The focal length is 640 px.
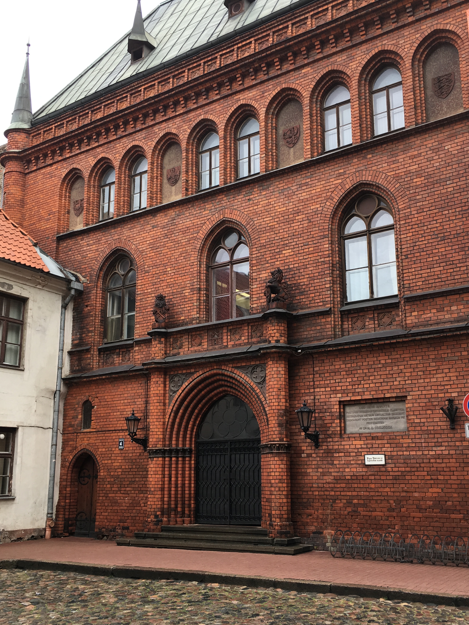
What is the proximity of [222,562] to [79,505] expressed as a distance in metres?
7.06

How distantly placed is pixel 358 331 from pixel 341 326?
394mm

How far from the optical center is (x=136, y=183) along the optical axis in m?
18.2

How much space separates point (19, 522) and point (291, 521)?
23.7ft

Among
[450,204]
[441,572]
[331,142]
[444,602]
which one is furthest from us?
[331,142]

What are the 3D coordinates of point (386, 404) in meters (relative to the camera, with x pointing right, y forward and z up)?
(2.92, 12.33, -1.77)

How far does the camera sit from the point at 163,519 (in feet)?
47.5

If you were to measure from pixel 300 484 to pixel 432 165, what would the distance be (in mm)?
6846

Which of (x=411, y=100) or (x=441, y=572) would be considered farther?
(x=411, y=100)

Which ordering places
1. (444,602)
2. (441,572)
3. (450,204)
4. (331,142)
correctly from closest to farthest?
(444,602)
(441,572)
(450,204)
(331,142)

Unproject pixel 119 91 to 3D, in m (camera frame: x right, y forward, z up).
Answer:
(-3.21, 18.31, 6.20)

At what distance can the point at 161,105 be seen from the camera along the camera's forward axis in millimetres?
17419

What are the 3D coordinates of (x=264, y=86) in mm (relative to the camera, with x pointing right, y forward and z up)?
(726, 15572, 5411)

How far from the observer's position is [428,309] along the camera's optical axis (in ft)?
39.7

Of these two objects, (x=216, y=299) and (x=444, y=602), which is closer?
(x=444, y=602)

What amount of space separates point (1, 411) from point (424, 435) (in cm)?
999

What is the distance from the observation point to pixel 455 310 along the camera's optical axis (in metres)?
11.8

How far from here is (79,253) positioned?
61.2 ft

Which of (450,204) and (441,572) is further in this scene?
(450,204)

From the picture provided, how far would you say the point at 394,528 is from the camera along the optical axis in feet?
38.0

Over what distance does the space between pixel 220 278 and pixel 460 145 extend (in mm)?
6227

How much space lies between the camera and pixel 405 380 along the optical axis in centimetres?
1208

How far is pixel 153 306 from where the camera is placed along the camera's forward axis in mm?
16362
